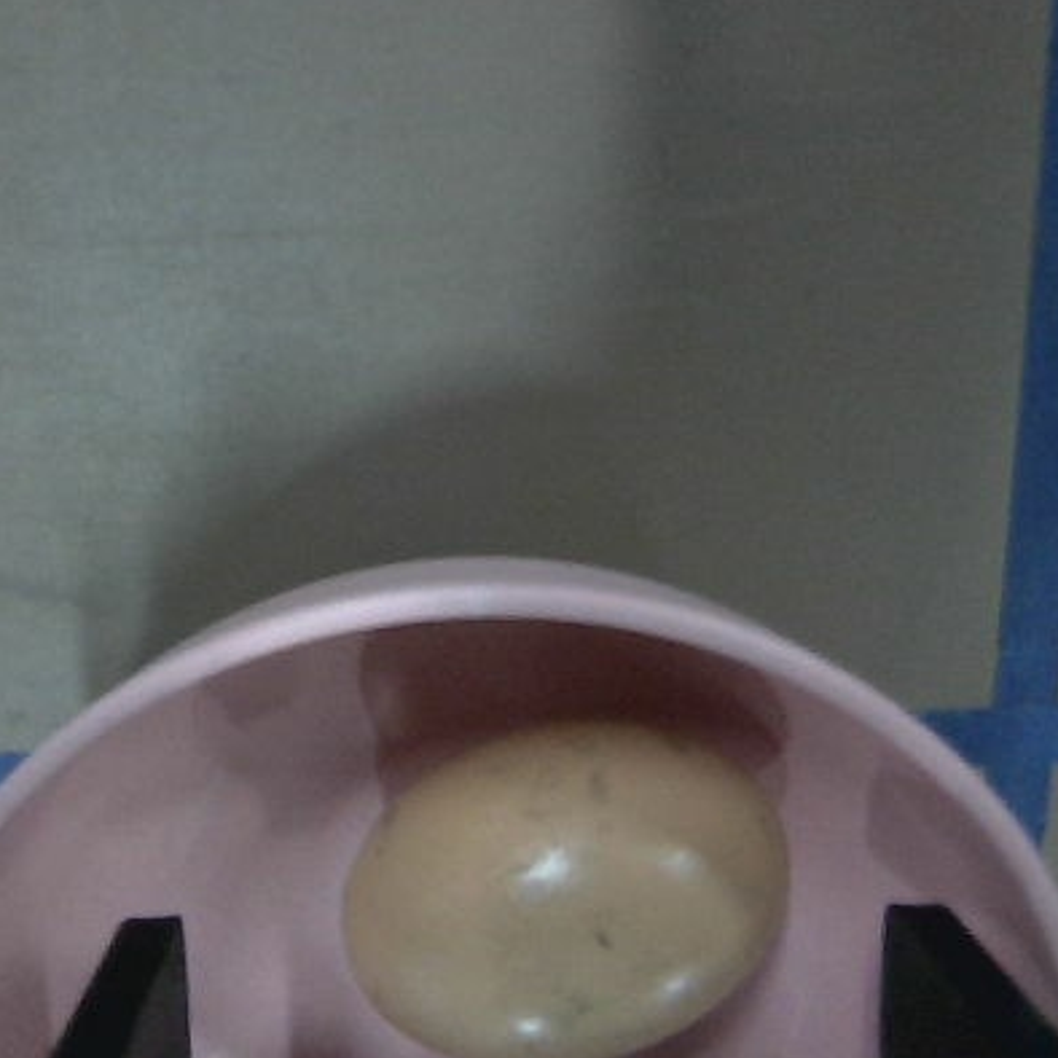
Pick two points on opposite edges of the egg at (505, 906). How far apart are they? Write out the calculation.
Physical span ≈ 6.0 cm
Endpoints: (345, 933), (784, 860)
Apparent span = √((784 - 345)² + (933 - 860)²) = 445 px
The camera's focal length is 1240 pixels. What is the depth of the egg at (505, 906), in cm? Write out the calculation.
Distance = focal length · physical span / apparent span = 1240 · 6.0 / 445 = 16.7 cm
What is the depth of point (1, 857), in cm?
13.6
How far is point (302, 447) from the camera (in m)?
0.171
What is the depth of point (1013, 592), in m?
0.178
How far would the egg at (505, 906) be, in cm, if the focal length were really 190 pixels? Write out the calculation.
Distance = focal length · physical span / apparent span = 190 · 6.0 / 445 = 2.6 cm
